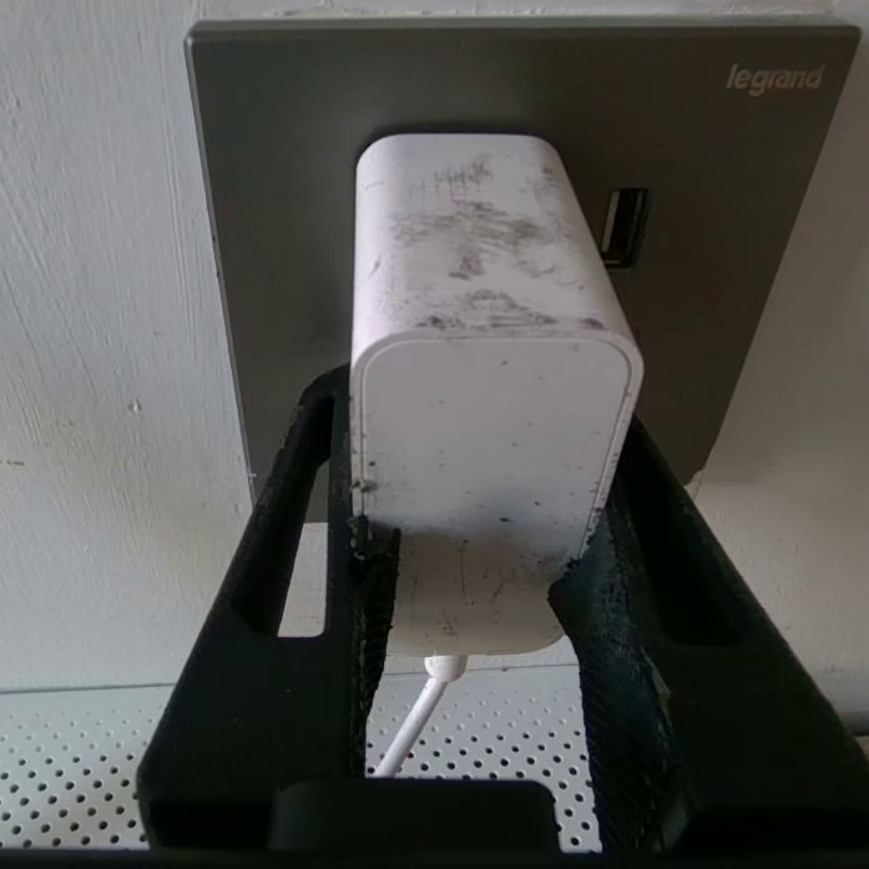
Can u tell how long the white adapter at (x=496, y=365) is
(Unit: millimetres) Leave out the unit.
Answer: 71
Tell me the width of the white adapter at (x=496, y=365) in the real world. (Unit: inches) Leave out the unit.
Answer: 1.2
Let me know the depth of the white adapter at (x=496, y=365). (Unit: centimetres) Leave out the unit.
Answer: 8.4
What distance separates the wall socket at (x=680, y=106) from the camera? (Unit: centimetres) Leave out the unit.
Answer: 10.8
